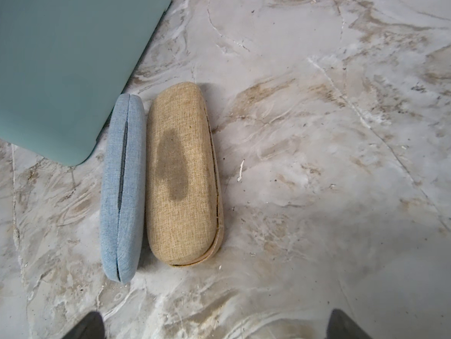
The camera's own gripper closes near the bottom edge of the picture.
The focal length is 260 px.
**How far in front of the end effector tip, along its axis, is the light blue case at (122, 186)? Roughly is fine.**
approximately 5 inches

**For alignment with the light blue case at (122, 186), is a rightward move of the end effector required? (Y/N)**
N

